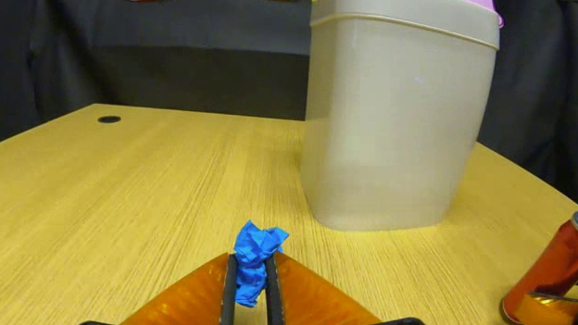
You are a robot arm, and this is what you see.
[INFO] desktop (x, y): column 80, row 212
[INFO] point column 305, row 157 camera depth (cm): 41.6
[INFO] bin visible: YES
